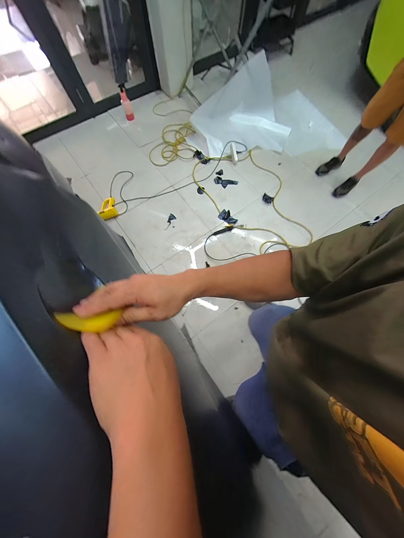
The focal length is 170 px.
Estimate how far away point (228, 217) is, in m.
1.513
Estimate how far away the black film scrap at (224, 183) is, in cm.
165.3
